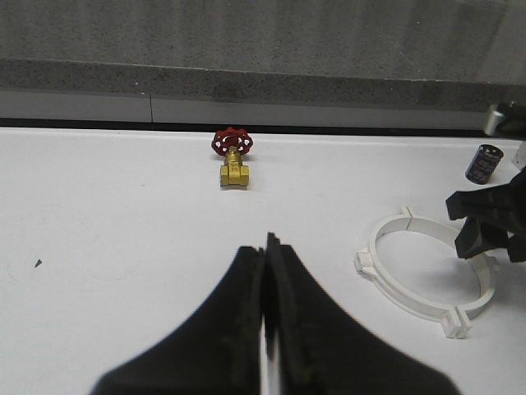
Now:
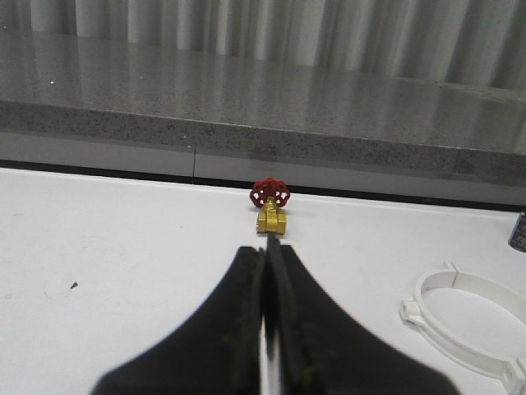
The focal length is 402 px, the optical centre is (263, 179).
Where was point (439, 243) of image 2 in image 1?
[398, 181]
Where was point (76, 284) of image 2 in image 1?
[40, 261]
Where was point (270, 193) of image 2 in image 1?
[232, 143]
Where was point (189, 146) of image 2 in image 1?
[142, 92]
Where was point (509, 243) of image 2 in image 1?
[466, 176]
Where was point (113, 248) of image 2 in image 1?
[74, 217]
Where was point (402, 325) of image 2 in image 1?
[356, 275]
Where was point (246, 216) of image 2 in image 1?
[208, 166]
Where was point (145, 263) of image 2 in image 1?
[108, 231]
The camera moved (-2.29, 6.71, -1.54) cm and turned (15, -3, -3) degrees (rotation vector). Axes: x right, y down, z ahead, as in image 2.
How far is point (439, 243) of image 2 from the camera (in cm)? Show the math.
Same point in image 1: (398, 181)
Lens distortion: small
Corrected for the turn = (398, 181) rotated by (-15, 3, 3) degrees = (425, 298)
Disparity in y = 298 - 243 = 55 px
Pixels from centre = 298 - 179 = 119 px
Depth = (focal length * move down - pixels from centre * move ahead) / disparity = (402 * 6.71 - 119 * (-1.54)) / 55 = (2697.42 - (-183.26)) / 55 = 2880.68 / 55 = 52.4 cm
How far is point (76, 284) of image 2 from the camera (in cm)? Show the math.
Same point in image 1: (40, 261)
Lens distortion: small
Corrected for the turn = (40, 261) rotated by (-15, 3, 3) degrees = (42, 363)
Disparity in y = 363 - 284 = 79 px
Pixels from centre = 363 - 179 = 184 px
Depth = (focal length * move down - pixels from centre * move ahead) / disparity = (402 * 6.71 - 184 * (-1.54)) / 79 = (2697.42 - (-283.36)) / 79 = 2980.78 / 79 = 37.7 cm
